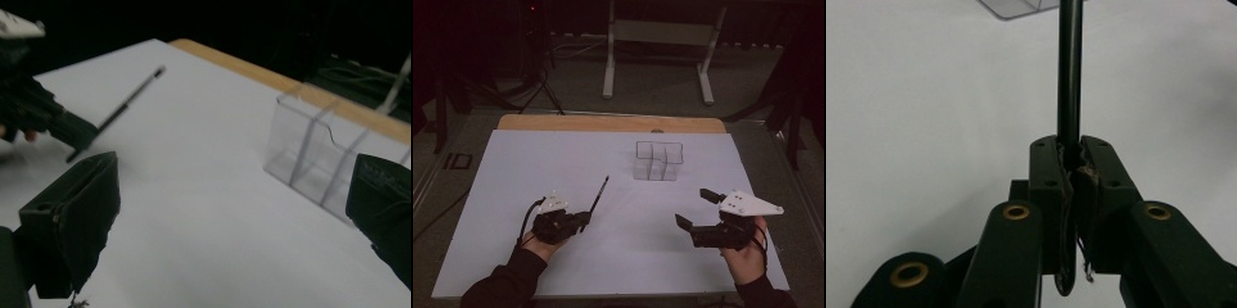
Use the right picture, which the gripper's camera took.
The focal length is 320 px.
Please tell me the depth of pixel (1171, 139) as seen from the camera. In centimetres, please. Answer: 23.0 cm.
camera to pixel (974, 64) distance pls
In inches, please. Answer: Around 9.0 in.
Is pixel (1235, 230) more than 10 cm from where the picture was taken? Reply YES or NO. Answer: YES.
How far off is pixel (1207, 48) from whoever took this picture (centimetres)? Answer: 33.4 cm from the camera.
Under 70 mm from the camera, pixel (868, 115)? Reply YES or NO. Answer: NO.
